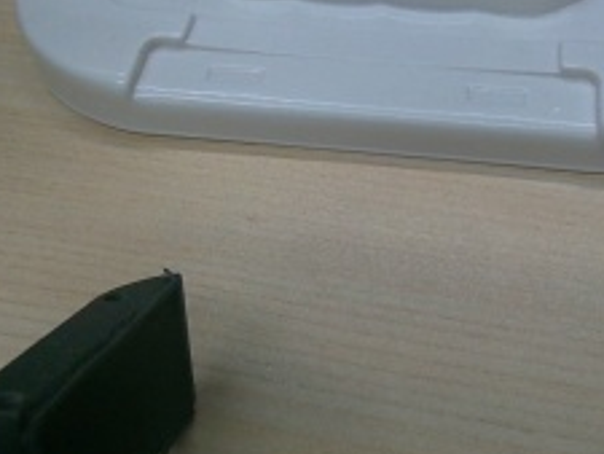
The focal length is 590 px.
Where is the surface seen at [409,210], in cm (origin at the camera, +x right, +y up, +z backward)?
(2.2, 0.3, -11.5)

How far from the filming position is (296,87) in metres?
0.121

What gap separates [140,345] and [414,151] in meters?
0.070

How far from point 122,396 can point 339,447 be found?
4.1 centimetres

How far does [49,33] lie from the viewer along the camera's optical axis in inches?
5.34

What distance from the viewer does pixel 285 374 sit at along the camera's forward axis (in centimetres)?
10.3

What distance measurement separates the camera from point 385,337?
10.3cm

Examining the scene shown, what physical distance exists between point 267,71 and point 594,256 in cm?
7.5

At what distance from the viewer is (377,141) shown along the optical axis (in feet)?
0.393

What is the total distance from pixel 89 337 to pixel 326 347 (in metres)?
0.046

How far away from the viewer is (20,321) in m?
0.117

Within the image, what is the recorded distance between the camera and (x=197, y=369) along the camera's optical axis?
4.18 inches

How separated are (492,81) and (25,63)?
0.109 m

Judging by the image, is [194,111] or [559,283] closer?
[559,283]

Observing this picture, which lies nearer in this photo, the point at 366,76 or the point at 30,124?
the point at 366,76

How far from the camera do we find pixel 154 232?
0.122m

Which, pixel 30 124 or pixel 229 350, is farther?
pixel 30 124

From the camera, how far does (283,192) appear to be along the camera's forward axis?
0.122 m

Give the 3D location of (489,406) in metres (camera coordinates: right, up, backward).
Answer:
(0.032, -0.030, -0.093)

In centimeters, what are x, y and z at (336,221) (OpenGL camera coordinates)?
(0.7, 0.1, -11.7)

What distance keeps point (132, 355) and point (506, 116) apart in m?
0.079
